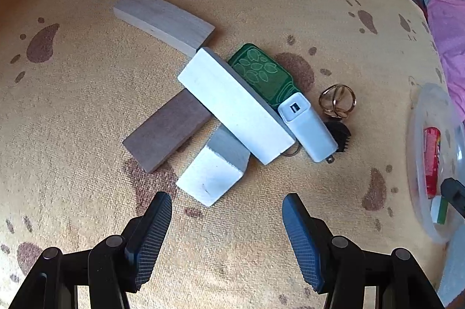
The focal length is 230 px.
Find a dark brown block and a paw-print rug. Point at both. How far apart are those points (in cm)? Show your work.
Dark brown block: at (153, 142), depth ~ 14.7 cm
Paw-print rug: at (70, 78), depth ~ 15.3 cm
Offset across the image ~ 9.4 cm
Depth offset = 15.3 - 14.7 = 0.6 cm
Distance = sqrt(offset across the image**2 + depth offset**2) = sqrt(9.4**2 + 0.6**2) = 9.4 cm
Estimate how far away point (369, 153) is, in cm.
20.2
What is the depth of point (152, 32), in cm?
17.0
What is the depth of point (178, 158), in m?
0.16
